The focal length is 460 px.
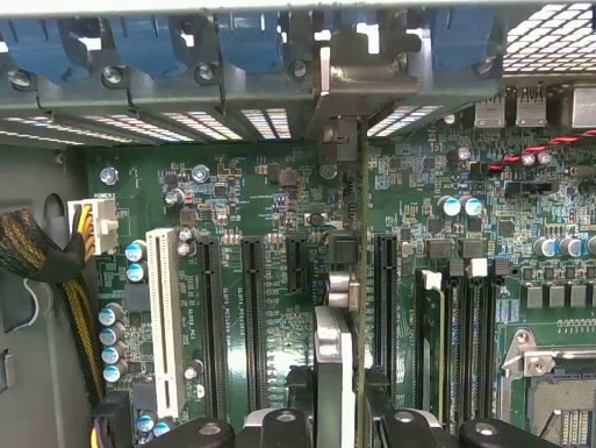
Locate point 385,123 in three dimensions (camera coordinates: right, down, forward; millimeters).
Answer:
(30, -34, 155)

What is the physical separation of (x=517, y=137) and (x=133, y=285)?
0.623 ft

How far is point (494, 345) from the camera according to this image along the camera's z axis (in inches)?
8.53

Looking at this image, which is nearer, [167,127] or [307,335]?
[167,127]

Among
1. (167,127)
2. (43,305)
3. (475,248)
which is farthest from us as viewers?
(475,248)

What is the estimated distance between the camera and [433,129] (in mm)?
209

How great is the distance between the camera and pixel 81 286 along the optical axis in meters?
0.203

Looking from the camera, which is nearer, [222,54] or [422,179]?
[222,54]

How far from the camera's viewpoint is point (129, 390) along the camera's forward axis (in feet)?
0.723

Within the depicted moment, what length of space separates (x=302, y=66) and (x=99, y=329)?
0.170 meters

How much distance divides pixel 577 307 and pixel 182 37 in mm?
215

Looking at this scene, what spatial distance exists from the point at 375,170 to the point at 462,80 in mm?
109

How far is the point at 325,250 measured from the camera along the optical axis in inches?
8.45

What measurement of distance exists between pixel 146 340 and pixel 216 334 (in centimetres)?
3.4

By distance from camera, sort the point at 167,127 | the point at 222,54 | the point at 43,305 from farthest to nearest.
the point at 43,305 > the point at 167,127 > the point at 222,54

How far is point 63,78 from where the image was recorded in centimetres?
9.7

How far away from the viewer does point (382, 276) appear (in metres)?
0.213

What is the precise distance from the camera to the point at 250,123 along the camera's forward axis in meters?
0.148

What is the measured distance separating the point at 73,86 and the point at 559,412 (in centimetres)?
24.7

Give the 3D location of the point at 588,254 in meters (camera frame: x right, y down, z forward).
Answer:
(0.139, 0.014, 0.214)

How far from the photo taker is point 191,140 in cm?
20.0

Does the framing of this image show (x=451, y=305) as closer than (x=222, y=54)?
No

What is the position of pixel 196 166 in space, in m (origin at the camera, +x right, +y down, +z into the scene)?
(-0.046, -0.026, 0.212)
